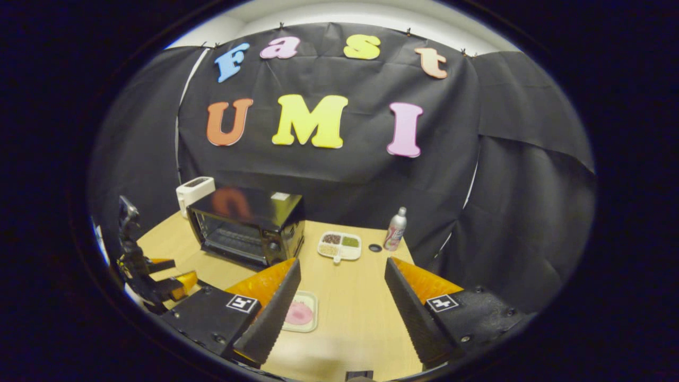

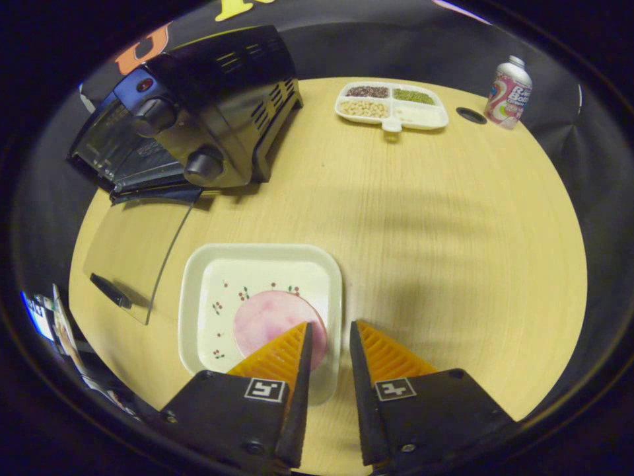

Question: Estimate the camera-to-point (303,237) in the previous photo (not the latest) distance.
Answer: Somewhere near 60.6 cm.

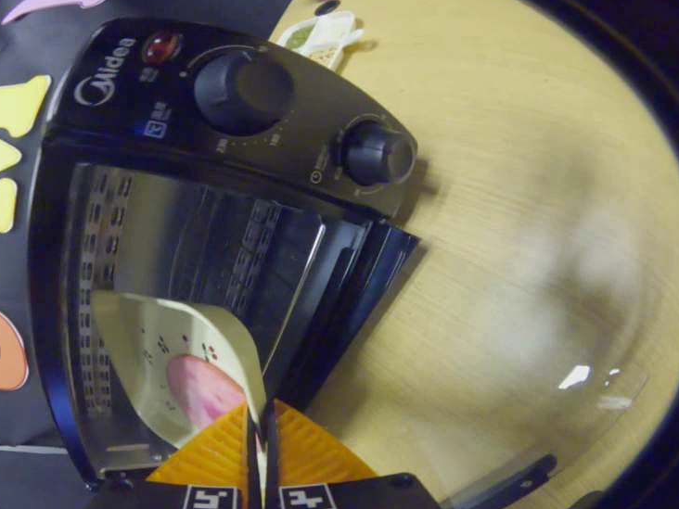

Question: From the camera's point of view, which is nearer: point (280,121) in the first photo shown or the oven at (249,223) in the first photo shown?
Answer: The oven at (249,223) in the first photo shown sits closer.

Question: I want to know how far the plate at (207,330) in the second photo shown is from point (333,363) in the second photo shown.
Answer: 12.5 cm

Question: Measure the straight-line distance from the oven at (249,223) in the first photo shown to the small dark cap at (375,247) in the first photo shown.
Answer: That's roughly 46.4 cm.

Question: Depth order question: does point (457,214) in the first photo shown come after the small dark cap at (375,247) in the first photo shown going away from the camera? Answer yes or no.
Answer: yes

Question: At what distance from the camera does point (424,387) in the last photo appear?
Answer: The depth is 18.3 cm.

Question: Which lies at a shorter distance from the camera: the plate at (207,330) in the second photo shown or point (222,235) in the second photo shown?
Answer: The plate at (207,330) in the second photo shown is closest.

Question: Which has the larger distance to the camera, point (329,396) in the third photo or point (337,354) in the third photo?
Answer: Point (329,396) in the third photo lies farther out.

